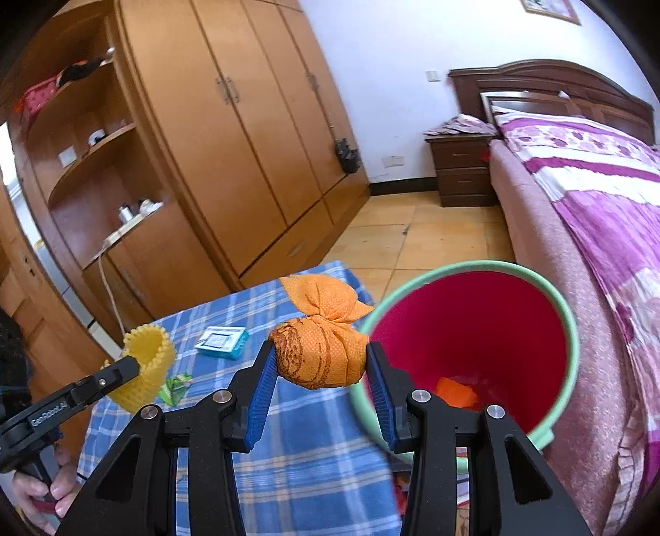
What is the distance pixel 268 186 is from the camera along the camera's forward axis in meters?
1.130

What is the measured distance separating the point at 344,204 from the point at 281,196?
0.668m

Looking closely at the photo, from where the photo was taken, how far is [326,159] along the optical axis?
4.997 ft

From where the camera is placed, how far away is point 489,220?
1334 mm

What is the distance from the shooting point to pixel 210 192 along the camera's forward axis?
2.849ft

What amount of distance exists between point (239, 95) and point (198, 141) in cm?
35.7

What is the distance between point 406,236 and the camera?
150.7 cm

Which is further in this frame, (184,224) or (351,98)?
(351,98)

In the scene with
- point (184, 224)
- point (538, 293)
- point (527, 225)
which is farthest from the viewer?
point (184, 224)

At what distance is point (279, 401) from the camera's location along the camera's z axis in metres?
0.268

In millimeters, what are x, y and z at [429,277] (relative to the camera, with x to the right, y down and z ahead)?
(135, -7, 307)

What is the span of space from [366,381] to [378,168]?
2.122m

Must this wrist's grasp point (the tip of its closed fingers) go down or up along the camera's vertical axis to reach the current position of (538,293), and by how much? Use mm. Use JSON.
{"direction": "up", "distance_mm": 24}

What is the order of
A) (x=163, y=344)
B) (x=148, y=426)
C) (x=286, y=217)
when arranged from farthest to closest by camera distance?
(x=286, y=217) → (x=163, y=344) → (x=148, y=426)

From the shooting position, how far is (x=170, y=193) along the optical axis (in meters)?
0.809

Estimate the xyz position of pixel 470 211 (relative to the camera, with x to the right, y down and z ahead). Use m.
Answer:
(0.988, -0.479, 1.479)

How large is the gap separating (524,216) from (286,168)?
1112 mm

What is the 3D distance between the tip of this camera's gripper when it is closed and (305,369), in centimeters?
2.4

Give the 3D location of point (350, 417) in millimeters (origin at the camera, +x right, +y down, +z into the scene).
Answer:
(26, 135, 227)

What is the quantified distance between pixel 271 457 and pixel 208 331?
24.9 centimetres

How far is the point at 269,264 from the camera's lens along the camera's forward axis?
3.851ft

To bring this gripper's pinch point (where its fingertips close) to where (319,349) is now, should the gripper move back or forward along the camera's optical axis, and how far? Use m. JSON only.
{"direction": "back", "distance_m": 0.020}

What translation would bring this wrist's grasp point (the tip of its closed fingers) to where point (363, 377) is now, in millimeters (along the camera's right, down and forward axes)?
(37, 55, 102)

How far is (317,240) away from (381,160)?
1046mm

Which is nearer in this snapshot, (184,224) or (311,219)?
(184,224)

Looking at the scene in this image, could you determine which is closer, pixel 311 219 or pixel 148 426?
pixel 148 426

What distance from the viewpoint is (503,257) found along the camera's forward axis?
3.494 ft
